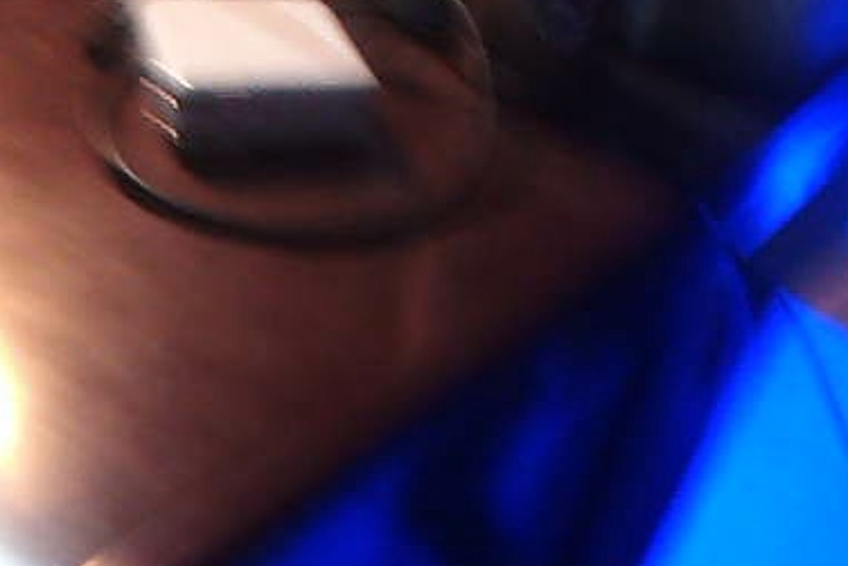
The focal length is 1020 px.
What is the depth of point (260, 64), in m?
0.39
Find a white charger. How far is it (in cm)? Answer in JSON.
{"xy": [251, 66], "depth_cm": 38.4}
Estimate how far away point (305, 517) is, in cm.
26.2
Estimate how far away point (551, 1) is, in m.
0.44
